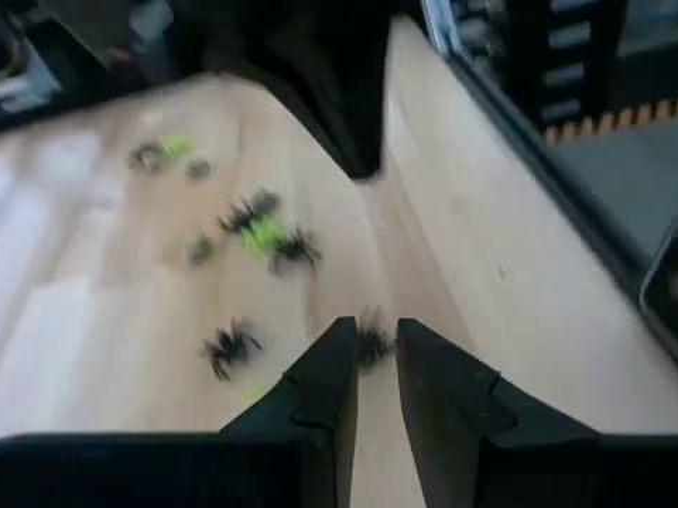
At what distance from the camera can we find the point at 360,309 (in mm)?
221

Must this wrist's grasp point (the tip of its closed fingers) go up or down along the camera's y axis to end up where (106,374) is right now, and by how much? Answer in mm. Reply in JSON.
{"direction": "down", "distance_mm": 41}

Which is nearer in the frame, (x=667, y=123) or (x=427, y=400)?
(x=427, y=400)

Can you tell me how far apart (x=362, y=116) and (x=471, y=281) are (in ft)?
0.303

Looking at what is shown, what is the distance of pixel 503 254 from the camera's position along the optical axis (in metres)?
0.226

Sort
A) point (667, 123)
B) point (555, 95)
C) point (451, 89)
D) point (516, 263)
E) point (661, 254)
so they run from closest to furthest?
point (661, 254)
point (516, 263)
point (451, 89)
point (555, 95)
point (667, 123)

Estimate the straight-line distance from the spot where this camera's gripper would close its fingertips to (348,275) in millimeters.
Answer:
130

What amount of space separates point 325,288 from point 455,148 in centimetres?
13.3

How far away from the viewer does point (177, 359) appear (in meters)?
0.225

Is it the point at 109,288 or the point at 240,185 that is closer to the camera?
the point at 109,288

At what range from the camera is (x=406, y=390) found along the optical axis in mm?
95

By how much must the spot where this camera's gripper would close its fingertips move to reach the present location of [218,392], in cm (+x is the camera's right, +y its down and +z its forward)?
(-6.4, 4.3, 9.6)

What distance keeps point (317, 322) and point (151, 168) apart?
0.224m

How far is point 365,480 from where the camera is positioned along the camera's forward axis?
0.165 meters

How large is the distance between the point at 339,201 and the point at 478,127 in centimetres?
10.9

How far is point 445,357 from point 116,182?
1.159 ft

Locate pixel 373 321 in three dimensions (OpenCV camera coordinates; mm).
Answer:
(16, 31, 215)

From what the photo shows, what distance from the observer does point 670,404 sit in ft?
0.527

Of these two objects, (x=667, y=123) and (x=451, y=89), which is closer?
(x=451, y=89)

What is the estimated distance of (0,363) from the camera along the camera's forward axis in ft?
0.822

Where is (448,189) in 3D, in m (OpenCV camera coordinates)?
(0.064, -0.038, 0.269)

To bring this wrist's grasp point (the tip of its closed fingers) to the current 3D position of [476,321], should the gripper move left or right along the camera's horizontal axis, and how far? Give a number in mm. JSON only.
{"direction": "right", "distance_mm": 52}

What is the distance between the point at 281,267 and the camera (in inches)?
10.00

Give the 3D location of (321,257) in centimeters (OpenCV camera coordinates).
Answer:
(-1.0, 0.2, 25.3)

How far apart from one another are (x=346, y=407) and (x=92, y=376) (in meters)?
0.209

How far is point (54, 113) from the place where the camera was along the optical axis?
19.30 inches

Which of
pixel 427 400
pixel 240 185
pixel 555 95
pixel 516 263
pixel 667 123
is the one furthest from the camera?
pixel 667 123
